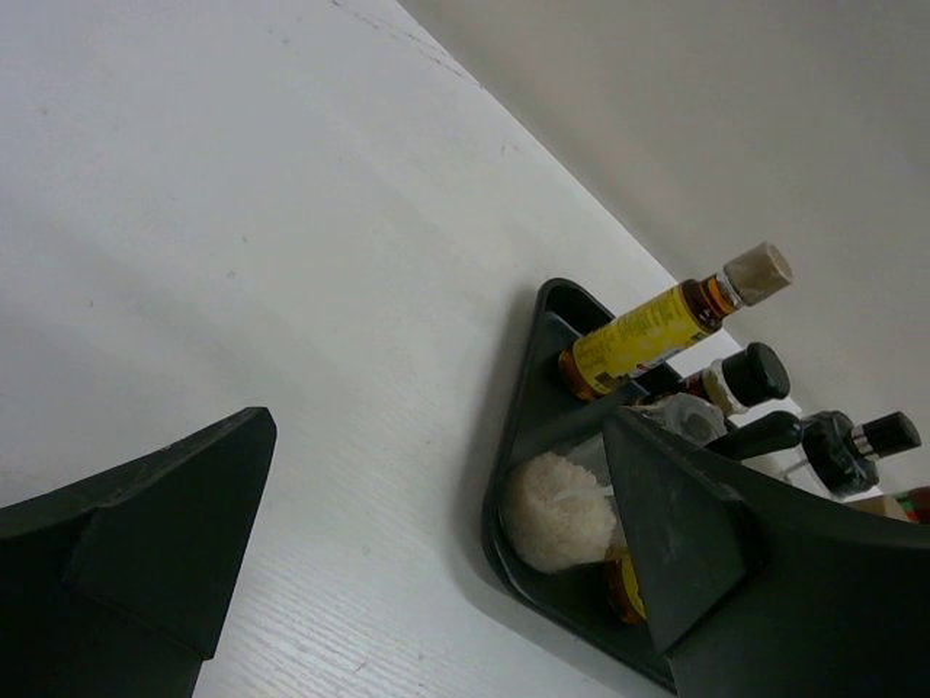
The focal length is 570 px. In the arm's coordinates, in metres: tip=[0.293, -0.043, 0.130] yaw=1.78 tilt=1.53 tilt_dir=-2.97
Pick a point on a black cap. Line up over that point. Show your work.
Black cap: pixel (757, 378)
Where the gripper would land: (257, 537)
Gap right in the picture ≈ 0.255 m
Gap up in the picture ≈ 0.125 m
Picture right, in the arm's axes = (cos(yaw), sin(yaw)) = (cos(1.78), sin(1.78)) = (-0.208, 0.978)
Picture up, in the arm's axes = (-sin(yaw), cos(yaw)) = (-0.978, -0.208)
Move = gap right × picture right + gap up × picture up = 0.255 × (-0.208, 0.978) + 0.125 × (-0.978, -0.208) = (-0.175, 0.223) m
New position = tip + move = (0.293, -0.043) + (-0.175, 0.223) = (0.118, 0.180) m
Length of the move = √((-0.175)² + 0.223²) = 0.283 m
Already lined up (within 0.02 m)? 0.283 ≥ 0.02, so no
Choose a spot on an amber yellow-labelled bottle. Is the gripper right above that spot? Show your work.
Amber yellow-labelled bottle: pixel (670, 323)
Where the gripper would land: (257, 537)
Gap right in the picture ≈ 0.185 m
Gap up in the picture ≈ 0.142 m
Picture right, in the arm's axes = (cos(yaw), sin(yaw)) = (cos(1.78), sin(1.78)) = (-0.208, 0.978)
Picture up, in the arm's axes = (-sin(yaw), cos(yaw)) = (-0.978, -0.208)
Move = gap right × picture right + gap up × picture up = 0.185 × (-0.208, 0.978) + 0.142 × (-0.978, -0.208) = (-0.177, 0.151) m
New position = tip + move = (0.293, -0.043) + (-0.177, 0.151) = (0.116, 0.108) m
Length of the move = √((-0.177)² + 0.151²) = 0.233 m
Lined up (within 0.02 m)? 0.233 ≥ 0.02, so no
